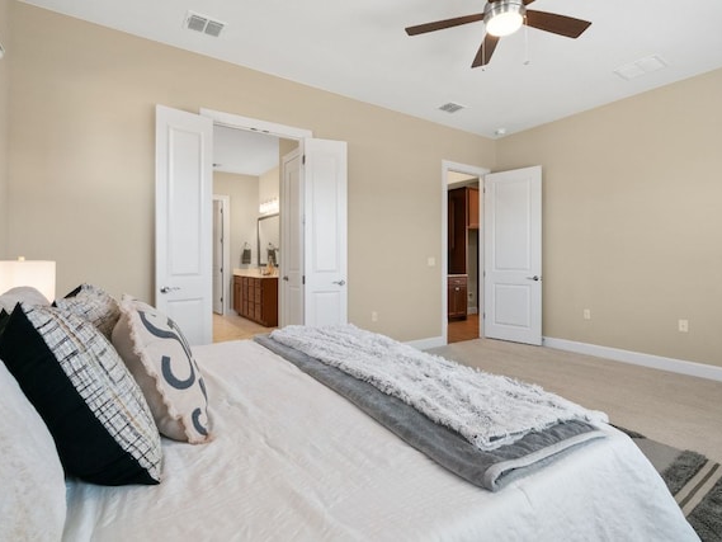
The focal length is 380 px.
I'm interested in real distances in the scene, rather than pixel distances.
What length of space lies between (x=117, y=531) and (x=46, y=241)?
294 centimetres

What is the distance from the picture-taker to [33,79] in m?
2.82

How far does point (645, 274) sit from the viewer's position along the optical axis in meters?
4.07

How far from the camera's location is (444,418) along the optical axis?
1079mm

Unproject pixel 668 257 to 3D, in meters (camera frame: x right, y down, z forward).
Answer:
(3.19, -0.15, 3.90)

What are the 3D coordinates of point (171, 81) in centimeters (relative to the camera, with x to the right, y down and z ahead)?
(-161, -161, 331)

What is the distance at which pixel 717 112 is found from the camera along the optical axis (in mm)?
3553

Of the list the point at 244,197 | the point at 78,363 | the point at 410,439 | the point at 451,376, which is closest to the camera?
the point at 78,363

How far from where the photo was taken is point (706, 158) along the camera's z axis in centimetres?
363

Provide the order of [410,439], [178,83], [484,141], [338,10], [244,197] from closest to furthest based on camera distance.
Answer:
[410,439]
[338,10]
[178,83]
[484,141]
[244,197]

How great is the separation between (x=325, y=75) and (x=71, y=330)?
141 inches

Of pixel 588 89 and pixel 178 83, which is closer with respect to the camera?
pixel 178 83

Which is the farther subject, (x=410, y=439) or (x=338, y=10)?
(x=338, y=10)

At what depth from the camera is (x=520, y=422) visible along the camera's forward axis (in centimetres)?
106

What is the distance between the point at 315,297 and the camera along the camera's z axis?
12.8ft

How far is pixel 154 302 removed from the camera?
3.23m

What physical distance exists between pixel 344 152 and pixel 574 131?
113 inches

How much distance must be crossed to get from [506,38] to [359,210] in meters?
2.12

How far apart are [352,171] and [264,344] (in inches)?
105

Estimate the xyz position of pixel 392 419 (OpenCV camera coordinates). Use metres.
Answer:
(0.10, 0.44, 1.14)

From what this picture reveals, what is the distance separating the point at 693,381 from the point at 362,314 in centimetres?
325

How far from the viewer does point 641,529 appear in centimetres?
100

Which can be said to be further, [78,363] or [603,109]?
[603,109]
